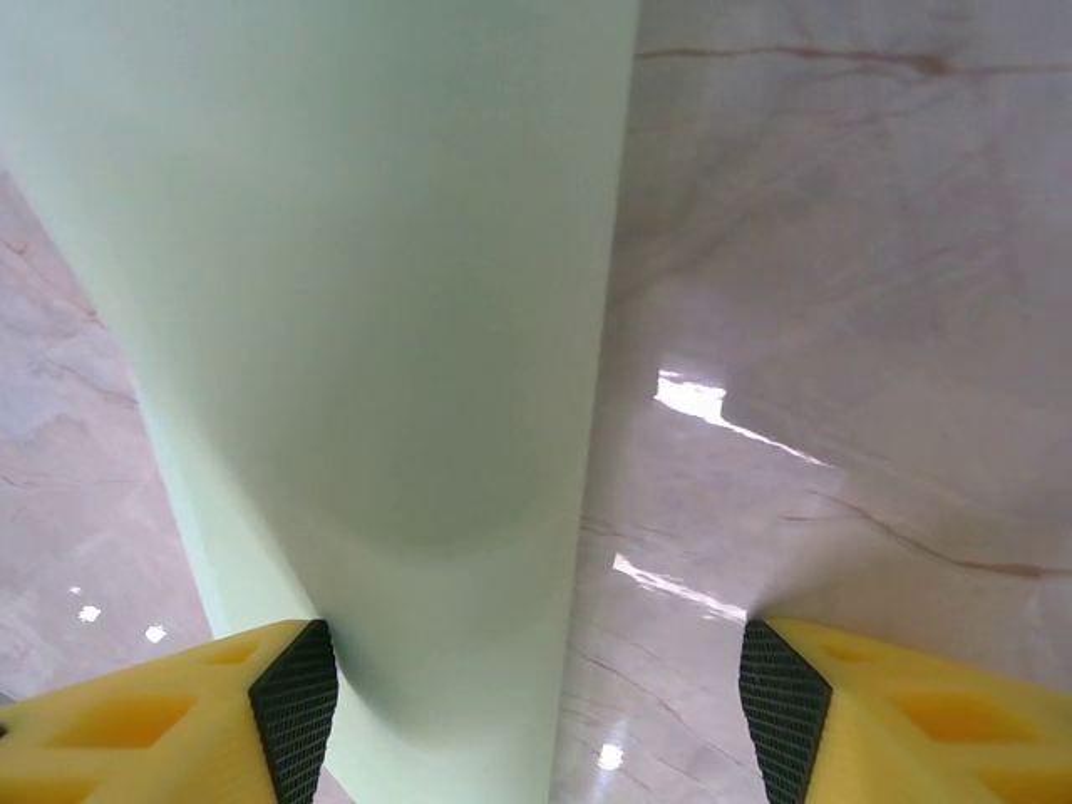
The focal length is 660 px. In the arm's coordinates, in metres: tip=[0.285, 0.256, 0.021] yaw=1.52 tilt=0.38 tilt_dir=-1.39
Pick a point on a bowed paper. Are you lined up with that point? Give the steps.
Bowed paper: pixel (367, 335)
Spot straight below the gripper: (564, 594)
Error right in the image ≈ -0.027 m
Error up in the image ≈ 0.041 m
Image right, in the arm's axes = (cos(yaw), sin(yaw)) = (cos(1.52), sin(1.52)) = (0.051, 0.999)
Image up, in the arm's axes = (-sin(yaw), cos(yaw)) = (-0.999, 0.051)
Move = error right · image right + error up · image up = -0.027 · (0.051, 0.999) + 0.041 · (-0.999, 0.051) = (-0.042, -0.025) m
Goal = tip + move = (0.285, 0.256) + (-0.042, -0.025) = (0.243, 0.231) m
Length of the move = √((-0.042)² + (-0.025)²) = 0.049 m
Lined up (within 0.02 m)? 0.049 ≥ 0.02, so no
